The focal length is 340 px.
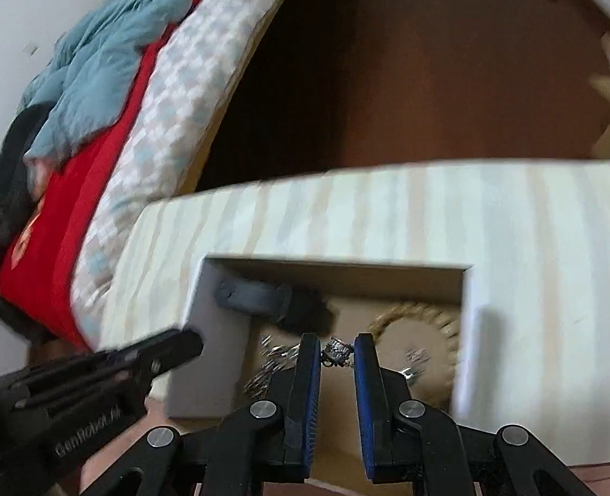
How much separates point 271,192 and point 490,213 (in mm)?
200

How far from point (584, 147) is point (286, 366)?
0.846m

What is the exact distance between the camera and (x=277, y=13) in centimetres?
152.0

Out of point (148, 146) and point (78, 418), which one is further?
point (148, 146)

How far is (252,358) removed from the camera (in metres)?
0.260

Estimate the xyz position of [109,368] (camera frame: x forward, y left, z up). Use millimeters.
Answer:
(115, 82, -48)

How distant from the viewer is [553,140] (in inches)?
24.88

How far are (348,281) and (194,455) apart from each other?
151mm

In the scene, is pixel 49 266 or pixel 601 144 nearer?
pixel 49 266

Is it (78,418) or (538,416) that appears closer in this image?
(78,418)

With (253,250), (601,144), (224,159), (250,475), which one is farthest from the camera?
(224,159)

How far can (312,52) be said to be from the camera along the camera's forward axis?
3.880 ft

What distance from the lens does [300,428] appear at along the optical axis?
0.074 m

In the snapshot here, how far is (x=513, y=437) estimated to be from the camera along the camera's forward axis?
0.058 m

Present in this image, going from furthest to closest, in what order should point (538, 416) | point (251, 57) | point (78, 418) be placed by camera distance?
point (251, 57) > point (538, 416) > point (78, 418)

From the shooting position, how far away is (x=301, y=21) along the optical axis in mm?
1358

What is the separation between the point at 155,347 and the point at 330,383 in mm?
128

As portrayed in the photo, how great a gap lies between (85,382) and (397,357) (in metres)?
0.183

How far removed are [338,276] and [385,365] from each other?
2.79 inches

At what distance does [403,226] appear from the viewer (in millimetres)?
246

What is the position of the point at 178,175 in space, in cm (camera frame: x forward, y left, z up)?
(49.3, 19.9, 11.2)

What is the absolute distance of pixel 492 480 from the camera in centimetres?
5.3

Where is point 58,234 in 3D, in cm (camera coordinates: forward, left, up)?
(43.8, 40.4, 2.5)
